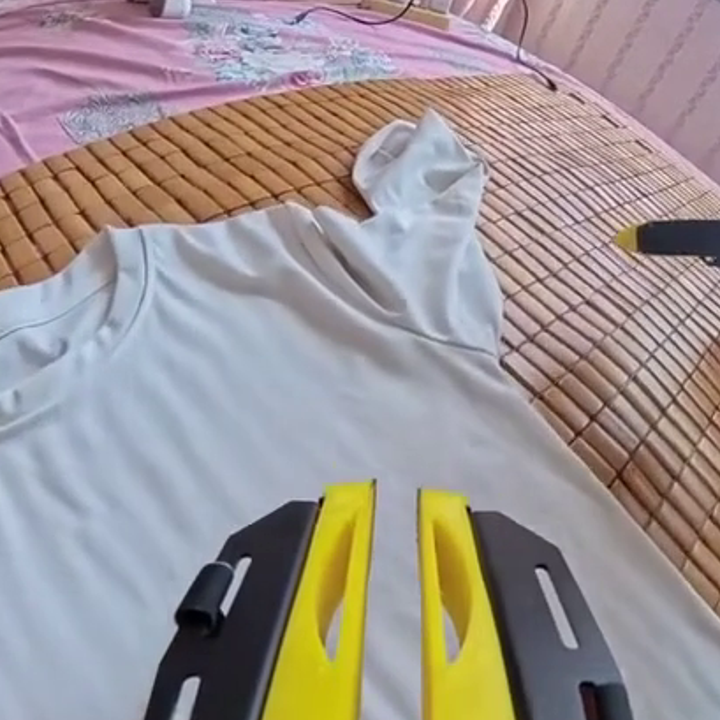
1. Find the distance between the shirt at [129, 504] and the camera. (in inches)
Roughly 10.3 inches.
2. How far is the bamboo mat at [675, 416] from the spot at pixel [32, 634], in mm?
Estimated: 507 millimetres.
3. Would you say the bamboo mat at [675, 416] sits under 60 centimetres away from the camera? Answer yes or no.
Yes.
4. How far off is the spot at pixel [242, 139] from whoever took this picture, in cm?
Its depth is about 52.9 centimetres.
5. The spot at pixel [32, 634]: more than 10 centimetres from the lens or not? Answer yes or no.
Yes.
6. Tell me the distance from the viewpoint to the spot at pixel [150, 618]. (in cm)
I'd say 22.3 centimetres.
